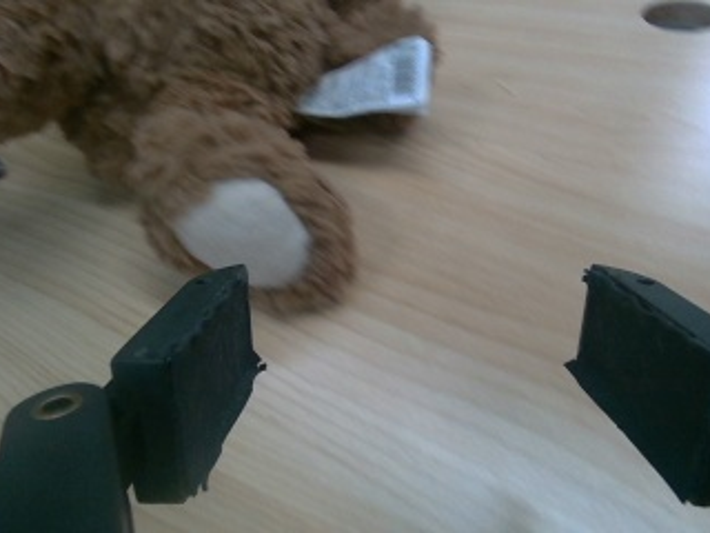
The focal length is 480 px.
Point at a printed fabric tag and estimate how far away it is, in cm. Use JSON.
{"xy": [371, 78], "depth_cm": 23.8}
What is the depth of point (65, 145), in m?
0.304
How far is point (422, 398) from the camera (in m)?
0.168
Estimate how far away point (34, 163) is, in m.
0.294
